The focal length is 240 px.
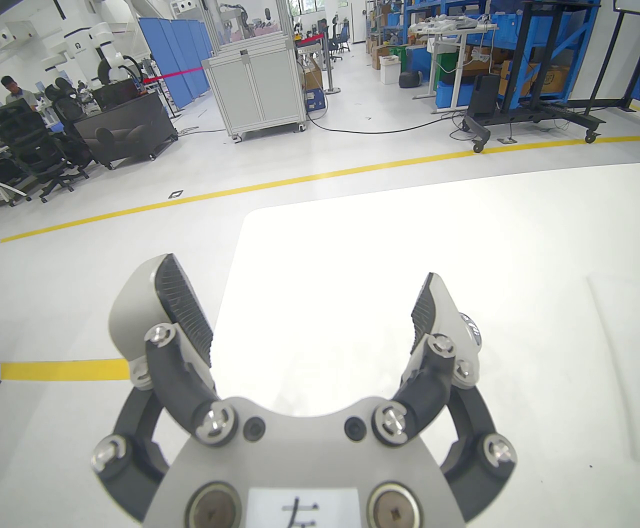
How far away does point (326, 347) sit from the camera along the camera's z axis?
0.268 m

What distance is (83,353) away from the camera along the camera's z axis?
1127 mm

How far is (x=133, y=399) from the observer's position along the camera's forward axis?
7.9 centimetres

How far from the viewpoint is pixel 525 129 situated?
6.630ft

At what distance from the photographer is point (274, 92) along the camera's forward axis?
8.332 feet

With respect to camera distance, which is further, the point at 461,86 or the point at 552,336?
the point at 461,86

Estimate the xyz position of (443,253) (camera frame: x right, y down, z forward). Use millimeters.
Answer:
(184, -17, 329)

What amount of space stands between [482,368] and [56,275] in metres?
2.436

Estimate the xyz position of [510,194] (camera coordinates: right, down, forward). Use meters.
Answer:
(0.337, -0.121, 0.389)

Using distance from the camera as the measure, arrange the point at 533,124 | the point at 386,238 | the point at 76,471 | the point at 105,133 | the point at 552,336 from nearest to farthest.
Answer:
1. the point at 552,336
2. the point at 386,238
3. the point at 76,471
4. the point at 533,124
5. the point at 105,133

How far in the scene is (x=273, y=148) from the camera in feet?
8.350

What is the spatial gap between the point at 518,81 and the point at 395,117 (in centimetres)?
113.4

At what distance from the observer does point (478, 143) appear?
5.920ft

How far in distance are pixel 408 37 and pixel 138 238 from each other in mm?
5166

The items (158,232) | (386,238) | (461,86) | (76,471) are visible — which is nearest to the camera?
(386,238)

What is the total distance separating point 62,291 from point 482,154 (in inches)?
125.34

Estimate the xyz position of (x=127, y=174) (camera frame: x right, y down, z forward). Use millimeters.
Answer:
(-2164, -1077, 2724)

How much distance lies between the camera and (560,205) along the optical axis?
0.353 metres

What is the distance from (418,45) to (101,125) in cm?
421.1

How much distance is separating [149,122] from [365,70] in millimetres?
4128

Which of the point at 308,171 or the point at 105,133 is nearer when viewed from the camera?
the point at 308,171

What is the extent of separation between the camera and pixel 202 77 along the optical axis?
5812 mm

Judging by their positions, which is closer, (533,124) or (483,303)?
(483,303)
